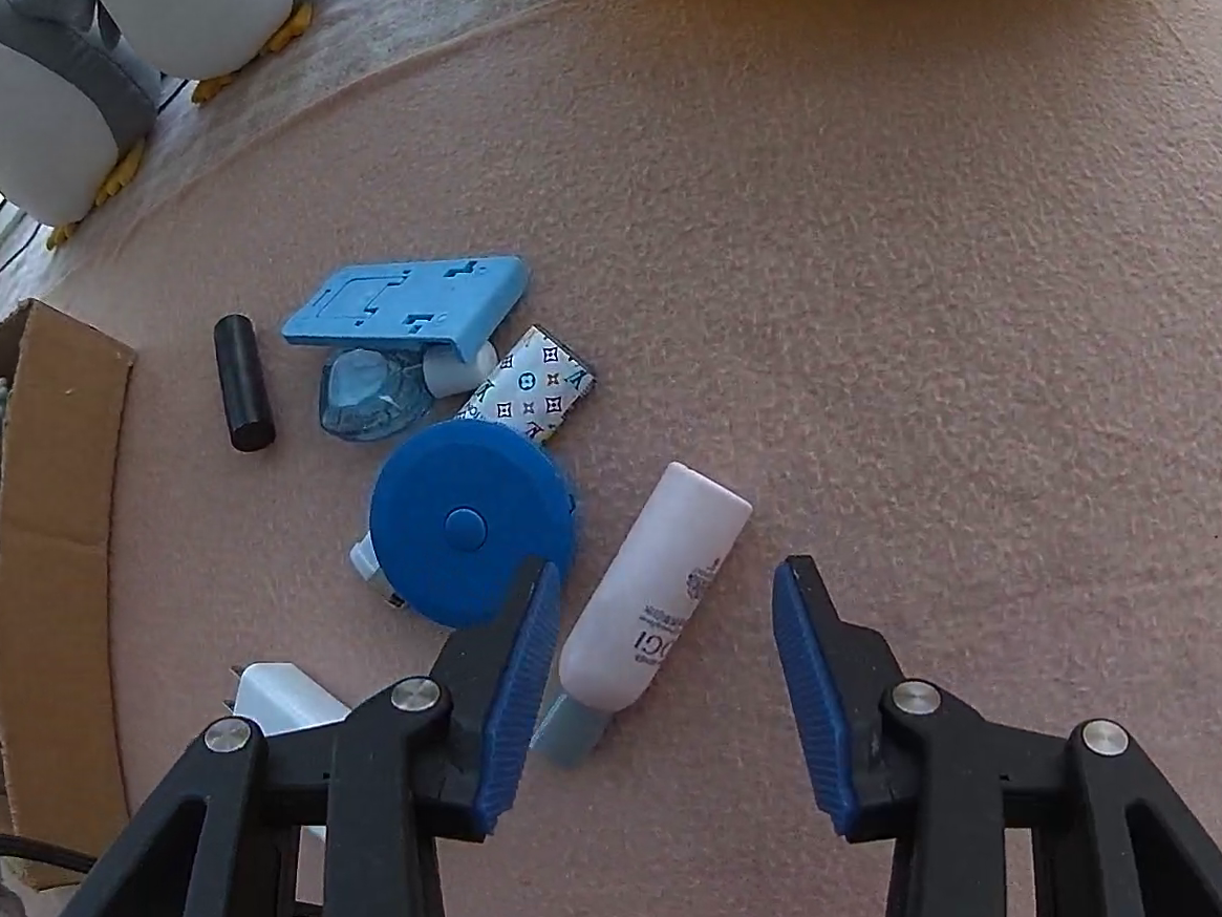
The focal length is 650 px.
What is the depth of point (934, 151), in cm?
15.8
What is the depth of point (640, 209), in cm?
17.7
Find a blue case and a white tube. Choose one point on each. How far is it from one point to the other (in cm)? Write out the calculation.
Blue case: at (407, 304), depth ≈ 17.0 cm
White tube: at (687, 527), depth ≈ 12.9 cm
Gap across the image ≈ 9.3 cm
Depth gap = 17.0 − 12.9 = 4.1 cm
Distance = √(gap across the image² + depth gap²) = √(9.3² + 4.1²) = 10.2 cm
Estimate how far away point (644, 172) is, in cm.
18.0
